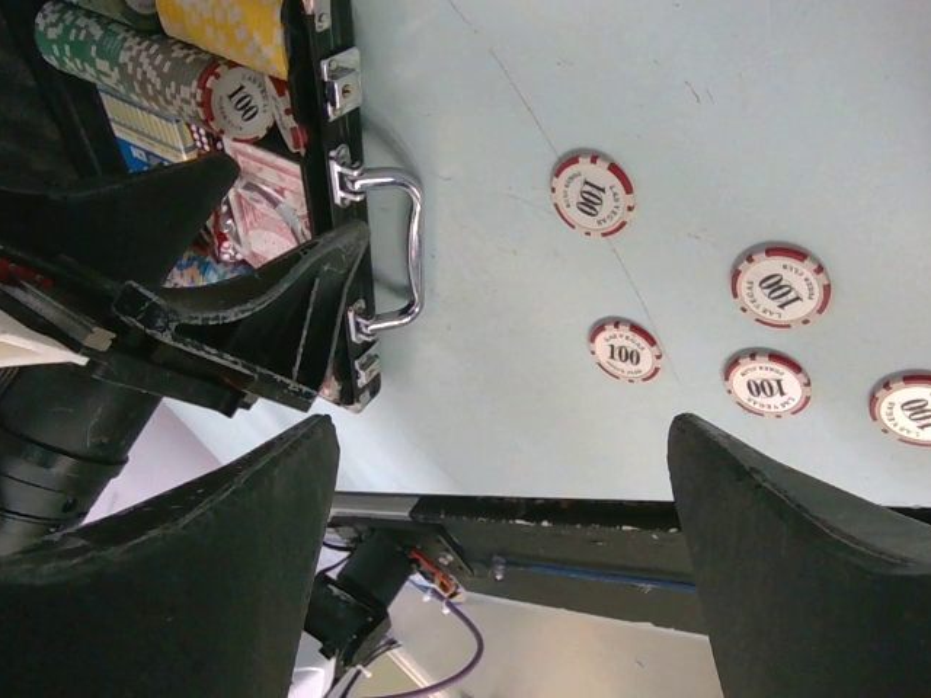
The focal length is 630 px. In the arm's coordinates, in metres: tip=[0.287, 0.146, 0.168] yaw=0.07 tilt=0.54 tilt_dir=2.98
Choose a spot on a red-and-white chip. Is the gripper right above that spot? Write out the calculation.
Red-and-white chip: pixel (922, 407)
Spot straight below the gripper: (705, 151)
Offset right in the image ≈ 0.117 m
Offset up in the image ≈ -0.091 m
Image right, in the arm's axes = (cos(yaw), sin(yaw)) = (cos(0.07), sin(0.07)) = (0.998, 0.070)
Image up, in the arm's axes = (-sin(yaw), cos(yaw)) = (-0.070, 0.998)
Move = offset right · image right + offset up · image up = 0.117 · (0.998, 0.070) + (-0.091) · (-0.070, 0.998) = (0.123, -0.083) m
Target = tip + move = (0.287, 0.146) + (0.123, -0.083) = (0.410, 0.063) m
Length of the move = √(0.123² + (-0.083)²) = 0.148 m
Lined up (within 0.02 m)? 0.148 ≥ 0.02, so no
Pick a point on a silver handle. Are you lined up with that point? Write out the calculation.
Silver handle: pixel (354, 181)
Spot straight below the gripper: (705, 151)
Offset right in the image ≈ -0.159 m
Offset up in the image ≈ -0.038 m
Image right, in the arm's axes = (cos(yaw), sin(yaw)) = (cos(0.07), sin(0.07)) = (0.998, 0.070)
Image up, in the arm's axes = (-sin(yaw), cos(yaw)) = (-0.070, 0.998)
Move = offset right · image right + offset up · image up = -0.159 · (0.998, 0.070) + (-0.038) · (-0.070, 0.998) = (-0.156, -0.049) m
Target = tip + move = (0.287, 0.146) + (-0.156, -0.049) = (0.131, 0.097) m
Length of the move = √((-0.156)² + (-0.049)²) = 0.164 m
Lined up (within 0.02 m)? 0.164 ≥ 0.02, so no
